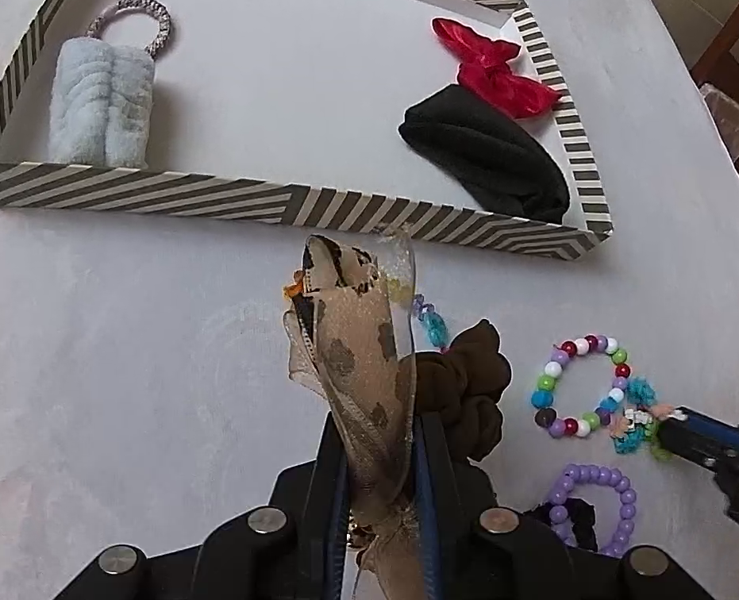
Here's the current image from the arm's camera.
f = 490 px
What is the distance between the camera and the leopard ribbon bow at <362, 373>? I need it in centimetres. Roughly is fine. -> I'd estimate 11 cm.
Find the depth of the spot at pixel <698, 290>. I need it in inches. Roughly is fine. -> It's 13 in away.
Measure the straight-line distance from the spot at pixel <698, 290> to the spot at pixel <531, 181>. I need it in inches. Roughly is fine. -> Around 8 in.
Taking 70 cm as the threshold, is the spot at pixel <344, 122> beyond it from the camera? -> No
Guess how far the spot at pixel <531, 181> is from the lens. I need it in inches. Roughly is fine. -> About 10 in.
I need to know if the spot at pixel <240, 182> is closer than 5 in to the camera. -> No
